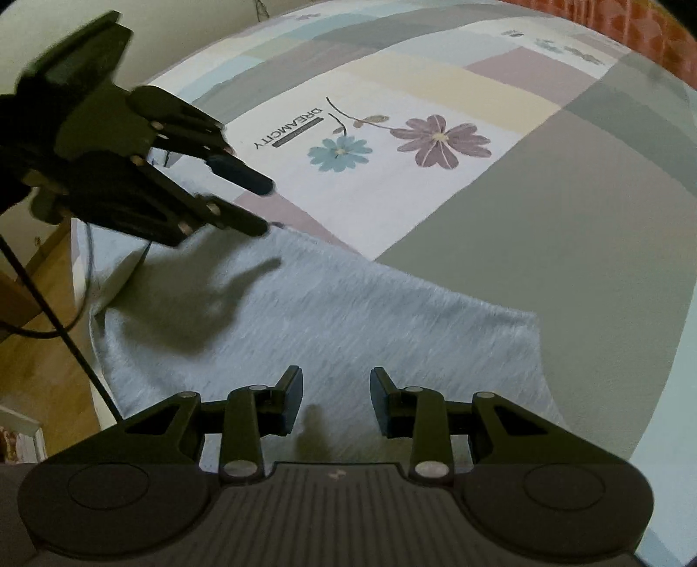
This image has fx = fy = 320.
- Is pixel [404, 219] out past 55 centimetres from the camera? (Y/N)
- N.
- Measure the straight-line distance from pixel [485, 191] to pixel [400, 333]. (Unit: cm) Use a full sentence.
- The vector from pixel [485, 191] to pixel [400, 333] has a length of 17.1 centimetres.
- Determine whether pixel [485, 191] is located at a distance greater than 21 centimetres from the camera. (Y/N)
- Y.
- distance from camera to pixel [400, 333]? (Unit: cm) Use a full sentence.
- Relative to the camera, pixel [400, 333] sits at a depth of 21.8 centimetres.
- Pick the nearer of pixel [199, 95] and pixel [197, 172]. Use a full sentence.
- For pixel [199, 95] versus pixel [197, 172], closer to the camera is pixel [197, 172].
